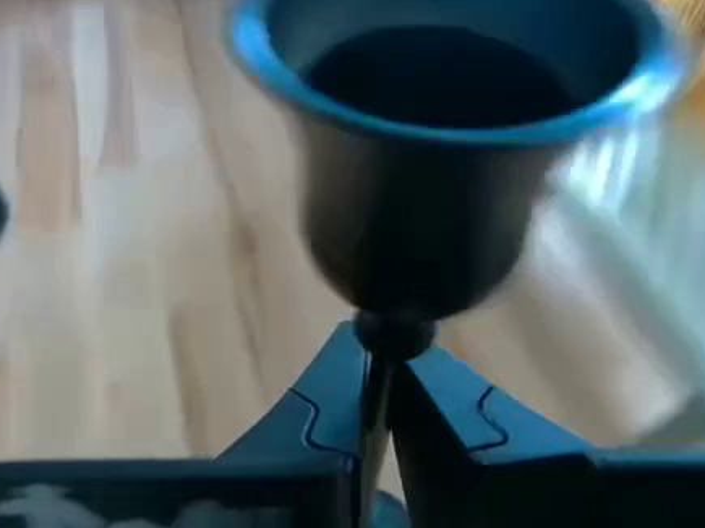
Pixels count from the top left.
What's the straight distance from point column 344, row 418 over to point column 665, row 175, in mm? 270 mm
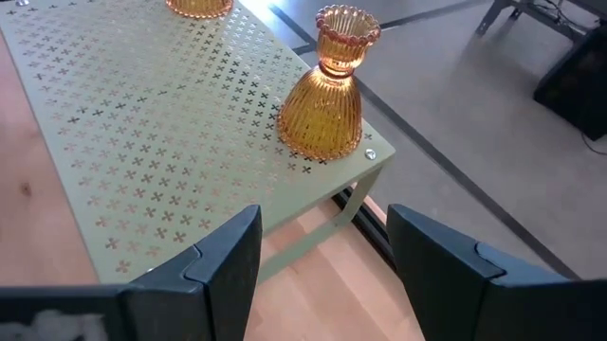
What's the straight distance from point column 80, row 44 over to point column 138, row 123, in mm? 111 mm
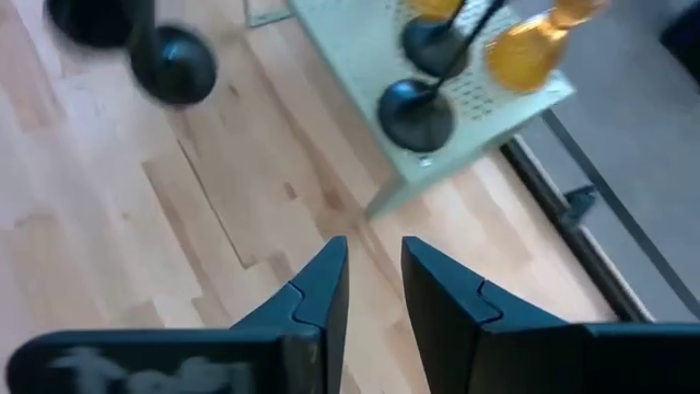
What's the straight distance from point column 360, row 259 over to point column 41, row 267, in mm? 309 mm
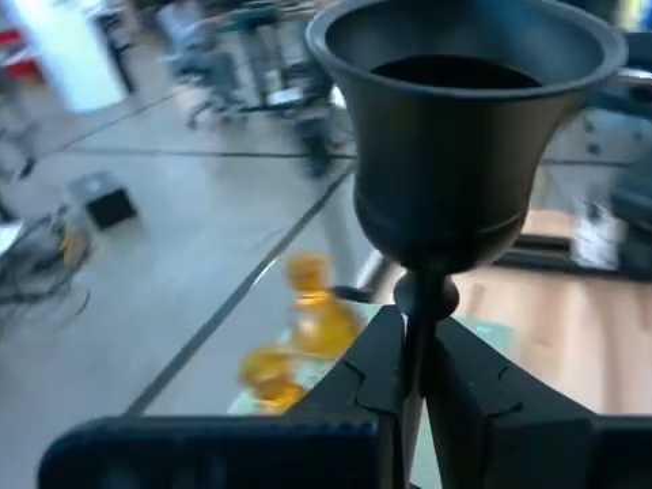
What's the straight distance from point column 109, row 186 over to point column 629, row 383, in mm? 3291 mm
